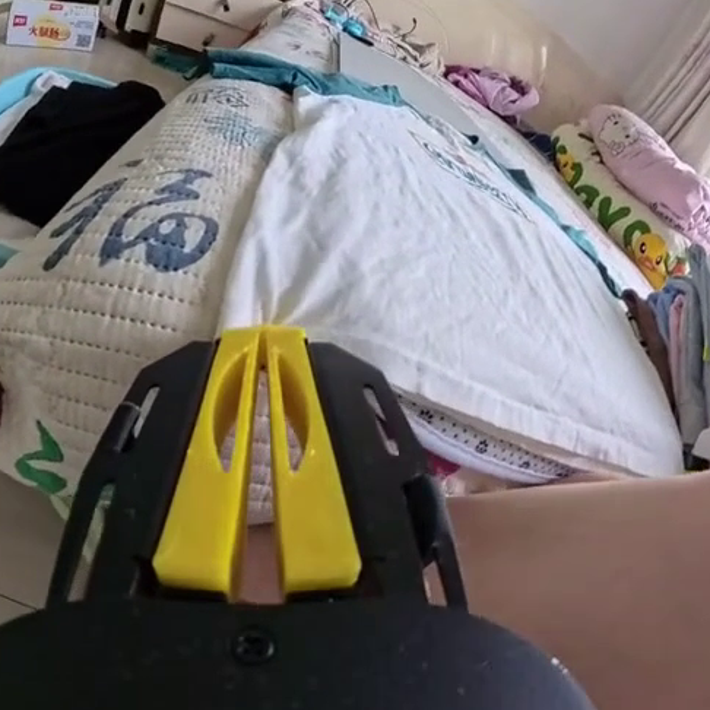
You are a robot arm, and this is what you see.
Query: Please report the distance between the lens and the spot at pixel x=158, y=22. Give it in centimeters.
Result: Approximately 123.7cm.
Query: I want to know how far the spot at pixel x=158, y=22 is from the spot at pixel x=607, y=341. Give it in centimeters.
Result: The distance is about 193.0cm.
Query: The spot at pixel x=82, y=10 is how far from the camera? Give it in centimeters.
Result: 100.2cm.
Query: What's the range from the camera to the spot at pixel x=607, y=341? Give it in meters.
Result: About 0.423m from the camera.
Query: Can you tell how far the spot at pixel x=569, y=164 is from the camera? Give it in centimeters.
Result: That's 161.7cm.
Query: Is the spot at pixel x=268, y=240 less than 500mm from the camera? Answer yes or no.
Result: Yes.
